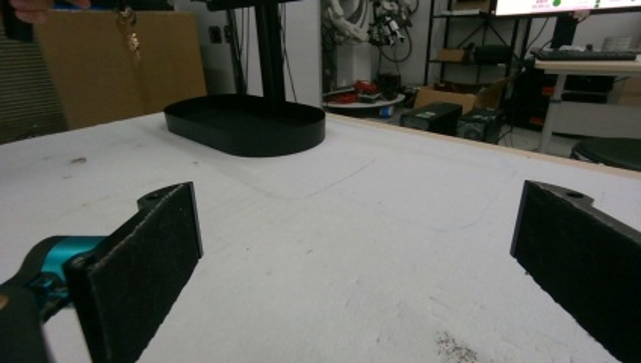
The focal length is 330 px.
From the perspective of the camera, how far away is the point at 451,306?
180 millimetres

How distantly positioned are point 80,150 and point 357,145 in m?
0.37

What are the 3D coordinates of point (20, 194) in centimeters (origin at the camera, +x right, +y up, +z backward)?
(-30.1, -1.3, -32.8)

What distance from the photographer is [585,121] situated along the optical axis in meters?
1.51

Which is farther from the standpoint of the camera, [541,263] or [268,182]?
[268,182]

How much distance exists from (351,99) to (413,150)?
2.58m

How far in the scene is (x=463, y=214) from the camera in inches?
10.40

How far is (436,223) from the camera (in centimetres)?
25.4

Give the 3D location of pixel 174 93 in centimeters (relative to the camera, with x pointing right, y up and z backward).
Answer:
(-79.0, 47.8, -177.9)

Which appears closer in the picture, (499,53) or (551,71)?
(551,71)

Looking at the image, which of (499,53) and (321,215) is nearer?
(321,215)

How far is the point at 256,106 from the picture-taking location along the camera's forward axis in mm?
582

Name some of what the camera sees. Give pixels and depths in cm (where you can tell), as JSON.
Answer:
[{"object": "hanging keys", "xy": [130, 34]}, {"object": "tray", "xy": [245, 124], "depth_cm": 52.0}]

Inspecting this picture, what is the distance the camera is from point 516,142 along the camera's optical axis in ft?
7.09

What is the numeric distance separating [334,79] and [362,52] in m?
0.33

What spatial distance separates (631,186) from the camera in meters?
0.29

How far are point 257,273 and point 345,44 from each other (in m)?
2.90

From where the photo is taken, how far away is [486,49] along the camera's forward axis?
100.94 inches
